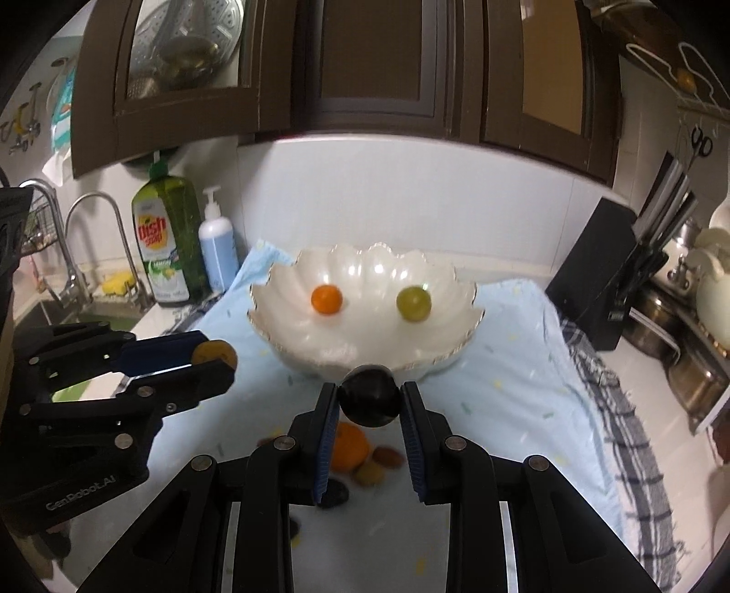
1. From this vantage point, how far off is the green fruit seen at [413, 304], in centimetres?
36.5cm
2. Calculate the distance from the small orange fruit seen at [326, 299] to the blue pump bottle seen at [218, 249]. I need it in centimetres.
20.1cm
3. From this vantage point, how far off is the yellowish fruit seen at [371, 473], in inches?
7.9in
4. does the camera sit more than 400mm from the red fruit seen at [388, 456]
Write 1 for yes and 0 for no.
0
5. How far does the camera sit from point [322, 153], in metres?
0.378m
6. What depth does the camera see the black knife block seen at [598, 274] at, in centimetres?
31.8cm
